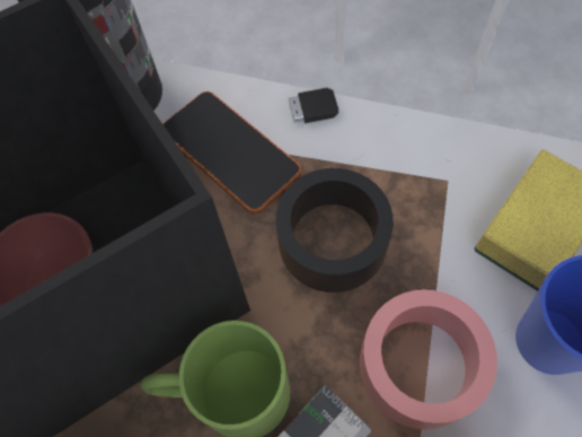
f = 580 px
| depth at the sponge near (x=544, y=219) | 20 inches. |
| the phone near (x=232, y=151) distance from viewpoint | 23 inches. |
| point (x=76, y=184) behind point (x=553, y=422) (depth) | 3 inches. |
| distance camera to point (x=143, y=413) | 19 inches. |
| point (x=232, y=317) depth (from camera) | 20 inches. |
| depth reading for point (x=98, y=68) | 18 inches. |
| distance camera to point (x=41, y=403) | 16 inches. |
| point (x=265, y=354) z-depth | 19 inches. |
